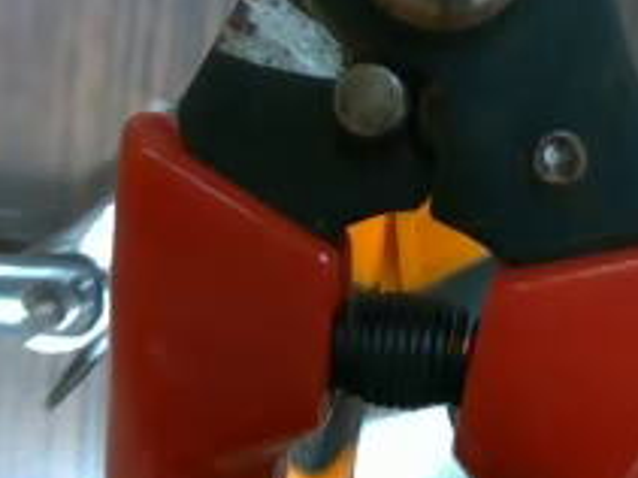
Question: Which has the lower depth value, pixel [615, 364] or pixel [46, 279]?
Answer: Pixel [615, 364]

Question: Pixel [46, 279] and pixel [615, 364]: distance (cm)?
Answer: 10.8 cm

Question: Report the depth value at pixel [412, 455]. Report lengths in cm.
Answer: 17.2 cm

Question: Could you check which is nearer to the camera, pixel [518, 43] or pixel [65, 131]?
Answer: Pixel [518, 43]

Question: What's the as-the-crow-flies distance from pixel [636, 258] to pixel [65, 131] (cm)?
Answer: 11.4 cm

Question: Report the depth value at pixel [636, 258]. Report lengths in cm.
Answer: 7.4 cm

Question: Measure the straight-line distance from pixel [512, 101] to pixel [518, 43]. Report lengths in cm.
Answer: 0.4 cm

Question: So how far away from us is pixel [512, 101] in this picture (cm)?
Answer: 7.4 cm

